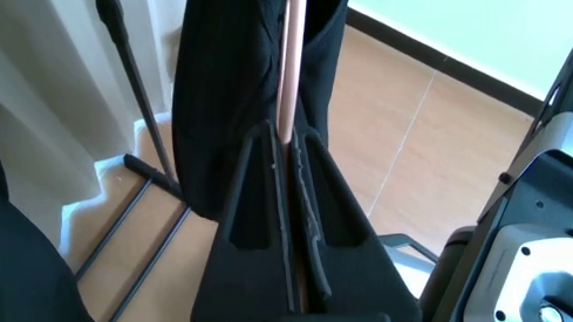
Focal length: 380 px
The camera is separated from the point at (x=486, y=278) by 0.337 m.
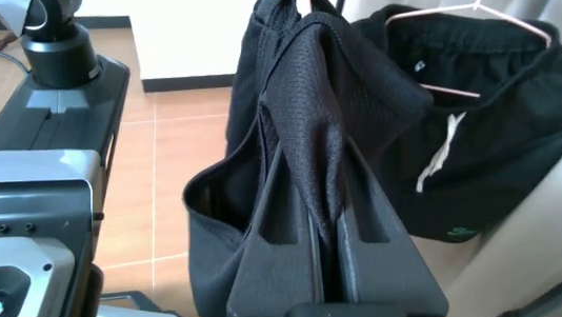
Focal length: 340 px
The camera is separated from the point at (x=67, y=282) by 0.356 m.
